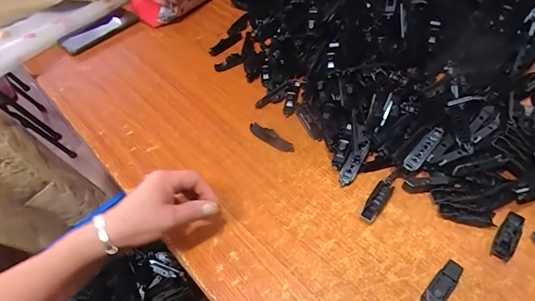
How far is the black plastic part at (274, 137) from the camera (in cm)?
54.6
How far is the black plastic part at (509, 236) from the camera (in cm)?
42.1
